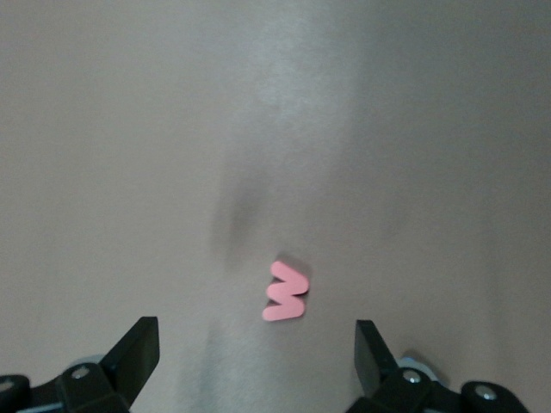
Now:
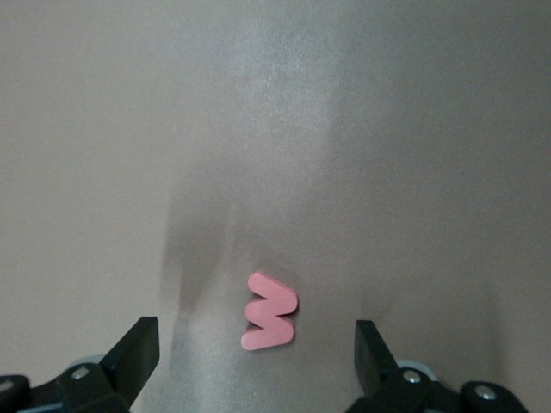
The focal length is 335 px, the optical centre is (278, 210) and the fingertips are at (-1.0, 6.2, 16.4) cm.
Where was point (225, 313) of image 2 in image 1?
[250, 292]
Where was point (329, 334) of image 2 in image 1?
[333, 312]
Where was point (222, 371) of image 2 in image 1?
[246, 337]
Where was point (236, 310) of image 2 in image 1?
[260, 290]
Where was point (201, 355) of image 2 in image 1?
[229, 324]
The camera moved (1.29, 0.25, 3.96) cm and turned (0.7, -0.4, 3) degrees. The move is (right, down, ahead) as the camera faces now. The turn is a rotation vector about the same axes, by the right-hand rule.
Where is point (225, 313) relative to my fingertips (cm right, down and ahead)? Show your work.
Match in image 1: (250, 292)
Lens distortion: small
With the camera's turn undone = (250, 292) rotated by (-0.7, 0.4, -3) degrees = (257, 298)
Disparity in x = 257 − 225 = 32 px
Pixels from centre = 257 − 278 = -21 px
Depth = (focal length × move right − pixels from centre × move ahead) / disparity = (335 × 1.29 − (-21) × 3.96) / 32 = (432.15 − (-83.16)) / 32 = 515.31 / 32 = 16.1 cm
Right of the camera = (x − centre x) × depth / focal length = (225 − 278) × 16.1 / 335 = -2.5 cm
Down from the camera = (y − centre y) × depth / focal length = (313 − 210) × 16.1 / 335 = 5.0 cm
Offset = (right, down, depth) − fingertips = (-2.5, 5.0, 16.1) − (-1.0, 6.2, 16.4) = (-1.5, -1.2, -0.3) cm
Between the fingers? maybe
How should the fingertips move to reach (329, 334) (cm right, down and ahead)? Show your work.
Match in image 1: (333, 312)
Lens distortion: small
With the camera's turn undone = (333, 312) rotated by (-0.7, 0.4, -3) degrees = (341, 314)
Disparity in y = 314 − 334 = -20 px
Pixels from centre = 314 − 210 = 104 px
Depth = (focal length × move down − pixels from centre × move ahead) / disparity = (335 × 0.25 − 104 × 3.96) / (-20) = (83.75 − 411.84) / (-20) = -328.09 / (-20) = 16.4 cm
Right of the camera = (x − centre x) × depth / focal length = (329 − 278) × 16.4 / 335 = 2.5 cm
Down from the camera = (y − centre y) × depth / focal length = (334 − 210) × 16.4 / 335 = 6.1 cm
Offset = (right, down, depth) − fingertips = (2.5, 6.1, 16.4) − (-1.0, 6.2, 16.4) = (3.5, -0.1, 0.0) cm
Between the fingers? maybe
